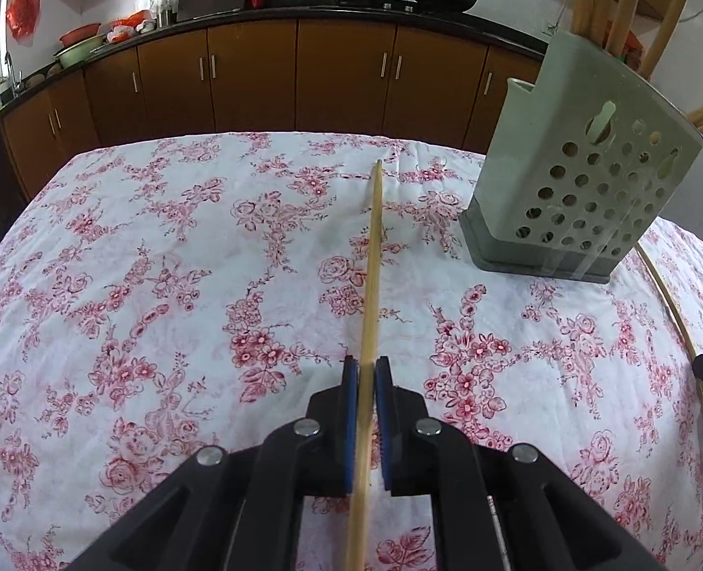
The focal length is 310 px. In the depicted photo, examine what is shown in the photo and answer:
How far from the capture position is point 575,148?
112 millimetres

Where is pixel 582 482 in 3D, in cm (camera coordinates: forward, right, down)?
(9.6, 10.9, 9.4)

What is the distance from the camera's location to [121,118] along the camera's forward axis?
109.6 cm

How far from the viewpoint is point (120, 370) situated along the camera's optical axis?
117 millimetres

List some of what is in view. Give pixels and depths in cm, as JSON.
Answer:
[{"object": "grey-green perforated utensil holder", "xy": [586, 183], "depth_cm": 12.6}, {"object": "flowered counter", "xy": [112, 290], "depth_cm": 14.5}]

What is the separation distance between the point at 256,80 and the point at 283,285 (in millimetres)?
1303

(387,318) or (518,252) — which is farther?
(518,252)

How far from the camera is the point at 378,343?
142 mm

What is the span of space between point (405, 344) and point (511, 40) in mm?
1467

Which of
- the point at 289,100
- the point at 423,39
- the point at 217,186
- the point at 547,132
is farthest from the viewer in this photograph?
the point at 289,100

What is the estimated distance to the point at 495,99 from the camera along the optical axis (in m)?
1.080

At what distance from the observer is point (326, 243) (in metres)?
0.181

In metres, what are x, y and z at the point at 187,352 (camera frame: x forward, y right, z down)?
(0.129, -0.076, 0.031)

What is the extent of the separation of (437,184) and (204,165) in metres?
0.195

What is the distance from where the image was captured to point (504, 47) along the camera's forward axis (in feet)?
2.916

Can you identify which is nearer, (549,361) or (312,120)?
(549,361)

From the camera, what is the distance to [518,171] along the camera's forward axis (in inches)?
5.29

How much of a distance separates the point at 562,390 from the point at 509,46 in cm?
138.6
